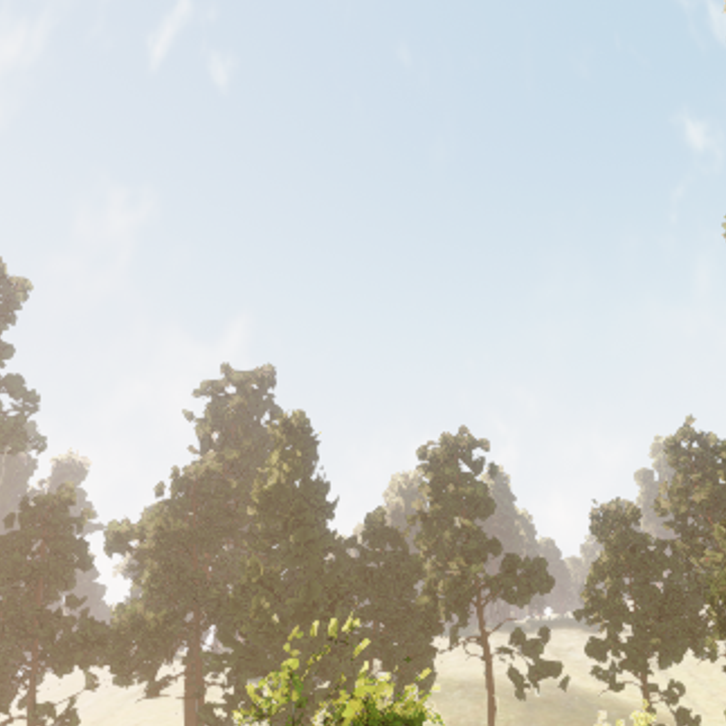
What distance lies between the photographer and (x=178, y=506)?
57.9m

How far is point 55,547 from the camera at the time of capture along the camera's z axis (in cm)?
5727

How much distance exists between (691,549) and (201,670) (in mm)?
35243

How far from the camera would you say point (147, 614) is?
174ft

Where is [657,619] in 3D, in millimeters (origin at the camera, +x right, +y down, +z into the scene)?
(20435, 17629, 46826)

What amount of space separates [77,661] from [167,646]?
218 inches

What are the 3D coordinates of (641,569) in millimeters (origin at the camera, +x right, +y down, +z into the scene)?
(20038, 14721, 48598)

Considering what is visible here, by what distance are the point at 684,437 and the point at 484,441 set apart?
52.3ft

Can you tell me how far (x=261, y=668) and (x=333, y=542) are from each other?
10106mm

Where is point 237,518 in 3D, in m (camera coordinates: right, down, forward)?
(-9.86, 13.11, 64.17)

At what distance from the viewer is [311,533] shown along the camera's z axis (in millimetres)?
52871

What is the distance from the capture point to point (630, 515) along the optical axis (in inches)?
2008

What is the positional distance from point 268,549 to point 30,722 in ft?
55.9

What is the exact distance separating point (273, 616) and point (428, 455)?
18.5m

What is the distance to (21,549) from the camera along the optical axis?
188 ft

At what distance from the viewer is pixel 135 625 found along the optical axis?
5082cm

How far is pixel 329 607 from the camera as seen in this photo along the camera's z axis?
5109 centimetres

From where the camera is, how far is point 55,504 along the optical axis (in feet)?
197
